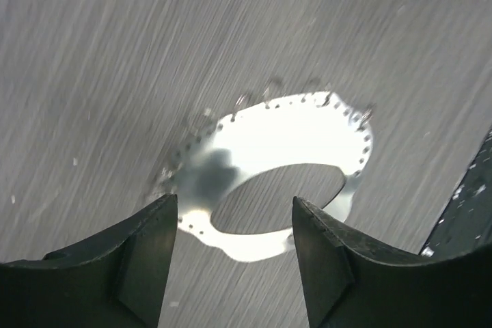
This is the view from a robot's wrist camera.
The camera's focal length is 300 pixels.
To grasp the shiny metal plate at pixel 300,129, the jaws have to slide right.
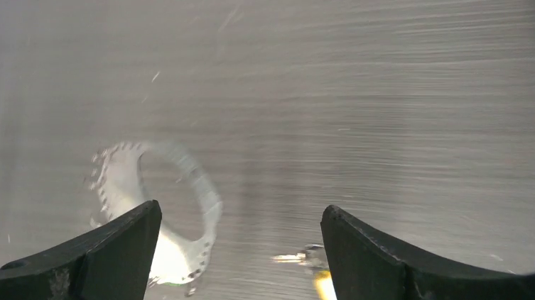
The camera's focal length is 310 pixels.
To grasp the yellow tag, the jaws have to slide right.
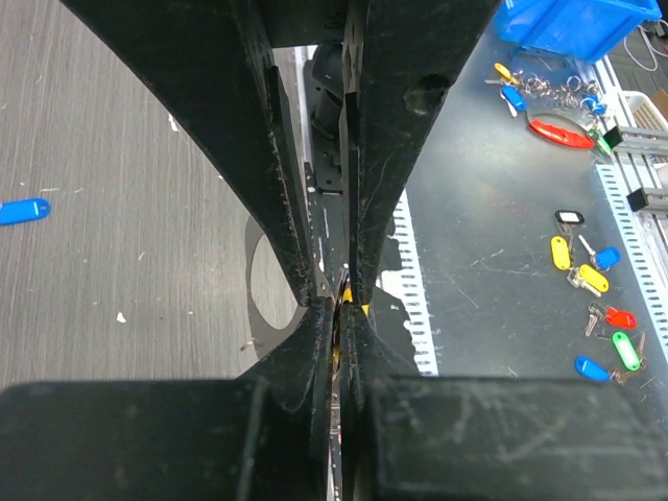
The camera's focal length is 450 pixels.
To grasp the blue key at pixel 20,211, the jaws have to slide left.
